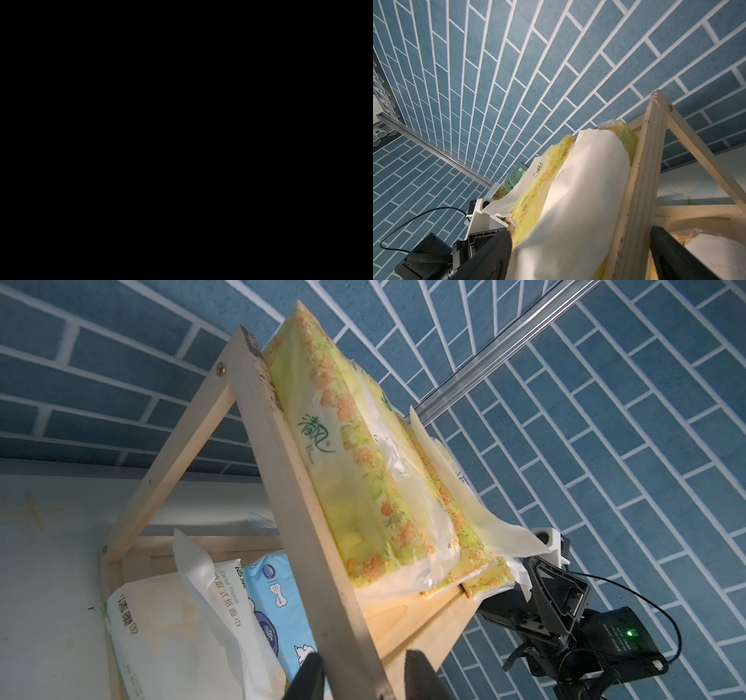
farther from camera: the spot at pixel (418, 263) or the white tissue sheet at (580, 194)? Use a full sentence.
For the spot at pixel (418, 263) versus the white tissue sheet at (580, 194), the deeper object is the spot at pixel (418, 263).
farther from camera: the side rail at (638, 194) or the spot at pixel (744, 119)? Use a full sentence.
For the side rail at (638, 194) versus the spot at pixel (744, 119), the deeper object is the spot at pixel (744, 119).
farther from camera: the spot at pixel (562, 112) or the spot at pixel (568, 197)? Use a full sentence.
For the spot at pixel (562, 112) versus the spot at pixel (568, 197), the deeper object is the spot at pixel (562, 112).
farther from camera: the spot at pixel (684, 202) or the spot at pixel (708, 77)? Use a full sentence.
For the spot at pixel (684, 202) versus the spot at pixel (708, 77), the deeper object is the spot at pixel (684, 202).
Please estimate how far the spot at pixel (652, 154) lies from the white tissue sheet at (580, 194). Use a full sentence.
distance from the spot at pixel (652, 154) to the white tissue sheet at (580, 194) is roughly 6.6 cm
